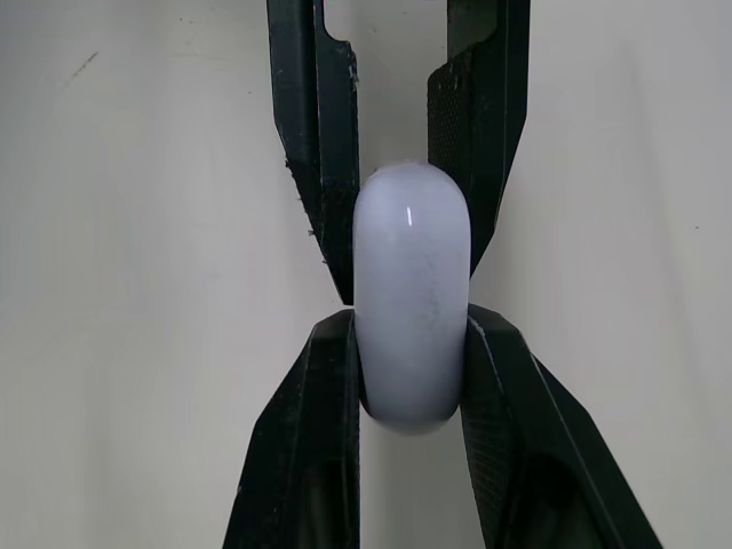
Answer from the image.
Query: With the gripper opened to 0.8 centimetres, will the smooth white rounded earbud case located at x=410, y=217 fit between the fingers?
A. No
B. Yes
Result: A
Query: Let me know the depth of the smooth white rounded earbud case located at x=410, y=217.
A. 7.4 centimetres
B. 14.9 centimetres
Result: A
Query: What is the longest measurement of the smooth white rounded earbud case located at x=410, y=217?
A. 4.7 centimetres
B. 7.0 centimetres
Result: A
